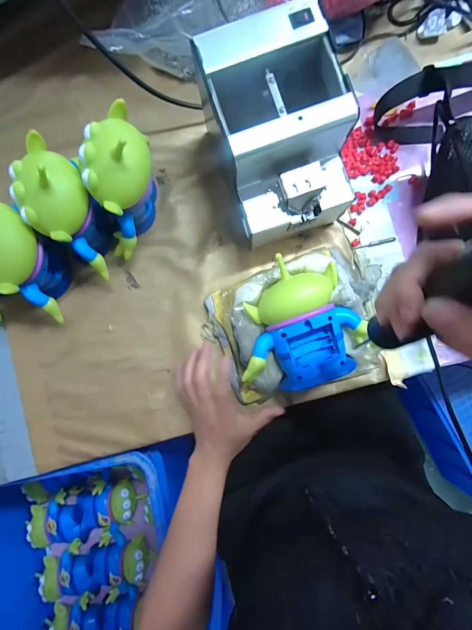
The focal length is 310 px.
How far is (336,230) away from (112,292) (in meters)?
0.321

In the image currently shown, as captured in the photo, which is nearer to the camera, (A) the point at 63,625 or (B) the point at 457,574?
(B) the point at 457,574

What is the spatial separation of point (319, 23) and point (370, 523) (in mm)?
431

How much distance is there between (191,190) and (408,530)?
429 mm

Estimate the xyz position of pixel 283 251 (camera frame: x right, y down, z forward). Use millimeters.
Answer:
(65, -88, 422)

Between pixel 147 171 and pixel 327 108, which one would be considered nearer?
pixel 327 108

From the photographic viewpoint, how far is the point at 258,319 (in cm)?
35.3

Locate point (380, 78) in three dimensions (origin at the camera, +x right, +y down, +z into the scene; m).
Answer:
(0.198, -0.323, 0.417)

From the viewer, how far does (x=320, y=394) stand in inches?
16.39

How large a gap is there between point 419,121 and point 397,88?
3.21 inches

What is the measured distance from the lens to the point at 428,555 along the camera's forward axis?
0.185m

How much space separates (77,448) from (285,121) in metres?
0.467

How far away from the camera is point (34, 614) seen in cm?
76.5

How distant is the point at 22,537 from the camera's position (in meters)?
0.731

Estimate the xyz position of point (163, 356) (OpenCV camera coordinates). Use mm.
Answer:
(-99, 56, 418)

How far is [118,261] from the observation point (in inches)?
16.57

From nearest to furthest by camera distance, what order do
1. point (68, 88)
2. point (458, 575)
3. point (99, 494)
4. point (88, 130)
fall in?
point (458, 575)
point (88, 130)
point (68, 88)
point (99, 494)

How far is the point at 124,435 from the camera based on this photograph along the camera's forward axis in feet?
1.365

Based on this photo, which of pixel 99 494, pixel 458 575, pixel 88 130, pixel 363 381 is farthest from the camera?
pixel 99 494

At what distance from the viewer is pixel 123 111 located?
12.78 inches

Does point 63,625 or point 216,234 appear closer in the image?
point 216,234

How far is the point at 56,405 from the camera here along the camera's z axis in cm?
42.2

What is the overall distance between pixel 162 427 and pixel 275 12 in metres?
0.474
